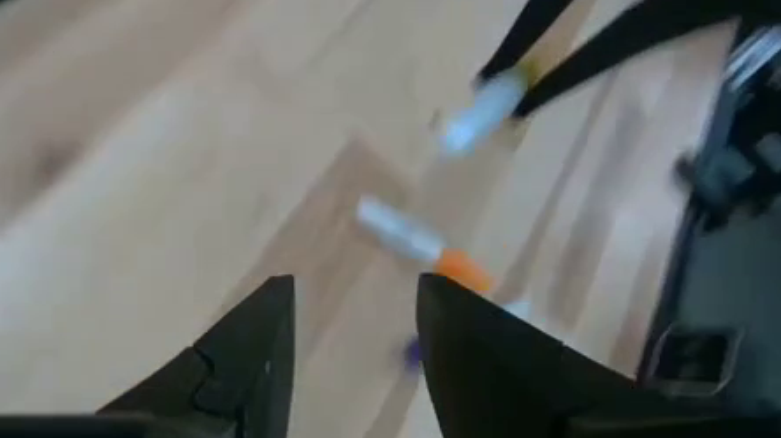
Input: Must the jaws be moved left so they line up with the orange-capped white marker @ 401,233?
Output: no
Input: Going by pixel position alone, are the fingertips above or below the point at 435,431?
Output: above
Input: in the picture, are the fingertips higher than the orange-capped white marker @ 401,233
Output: no
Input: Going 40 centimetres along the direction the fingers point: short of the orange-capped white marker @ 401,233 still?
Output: no
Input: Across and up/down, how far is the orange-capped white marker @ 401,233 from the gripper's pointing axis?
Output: right 3.6 centimetres, then down 5.8 centimetres
